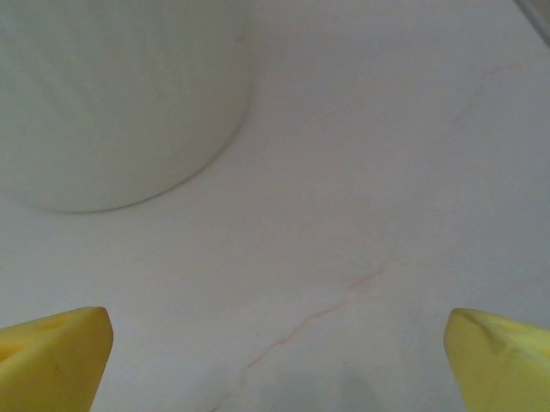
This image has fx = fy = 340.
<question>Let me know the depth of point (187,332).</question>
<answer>Somewhere near 0.181 m.</answer>
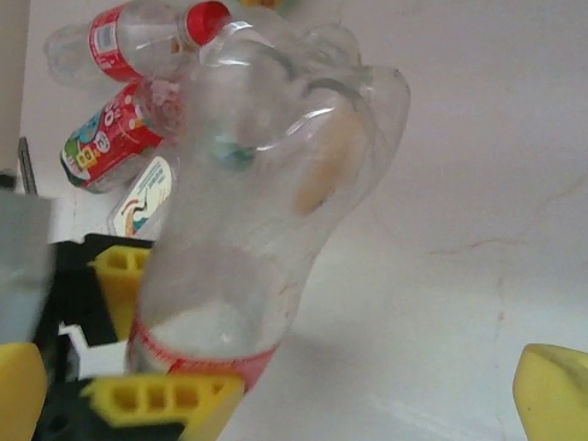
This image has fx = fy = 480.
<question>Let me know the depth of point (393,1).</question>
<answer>Somewhere near 0.260 m.</answer>
